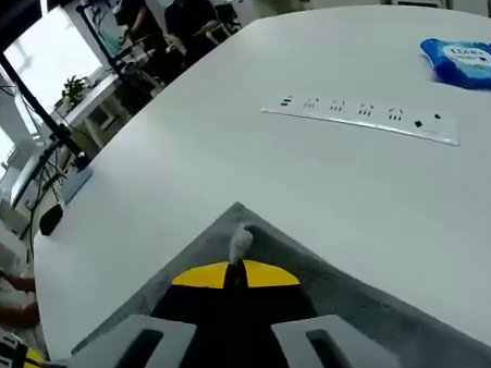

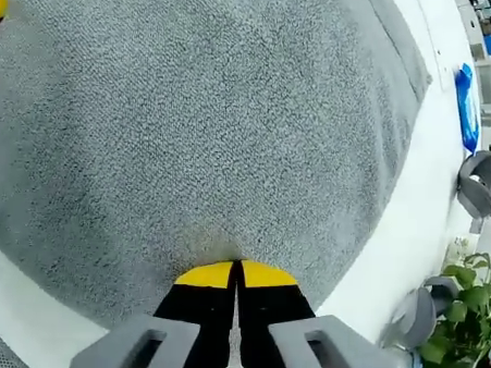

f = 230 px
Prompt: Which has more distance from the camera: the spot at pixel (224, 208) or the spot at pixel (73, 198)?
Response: the spot at pixel (224, 208)

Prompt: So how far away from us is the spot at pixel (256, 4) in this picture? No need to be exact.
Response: approx. 0.10 meters

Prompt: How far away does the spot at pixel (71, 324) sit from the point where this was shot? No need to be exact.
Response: approx. 0.09 meters

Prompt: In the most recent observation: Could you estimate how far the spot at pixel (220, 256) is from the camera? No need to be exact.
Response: approx. 0.12 meters

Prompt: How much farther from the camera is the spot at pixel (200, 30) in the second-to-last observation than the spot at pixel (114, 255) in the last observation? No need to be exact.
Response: 1.45 meters

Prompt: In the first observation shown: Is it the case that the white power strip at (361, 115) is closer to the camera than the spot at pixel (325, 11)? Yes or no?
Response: yes

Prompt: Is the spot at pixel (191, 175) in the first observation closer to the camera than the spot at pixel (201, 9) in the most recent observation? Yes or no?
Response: no

